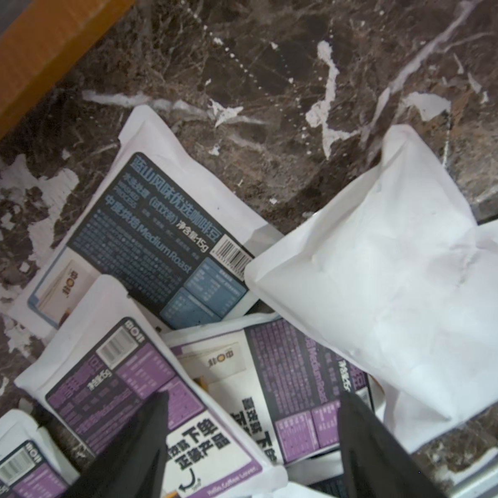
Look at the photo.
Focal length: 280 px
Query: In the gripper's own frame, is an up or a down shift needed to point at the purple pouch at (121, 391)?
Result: down
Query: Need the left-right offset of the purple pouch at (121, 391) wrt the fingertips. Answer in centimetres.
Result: 6.4 left
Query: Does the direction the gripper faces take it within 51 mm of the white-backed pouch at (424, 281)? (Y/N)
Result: N.
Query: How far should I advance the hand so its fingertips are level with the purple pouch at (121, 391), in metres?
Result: 0.031
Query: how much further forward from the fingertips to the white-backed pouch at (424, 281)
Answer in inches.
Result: 1.7
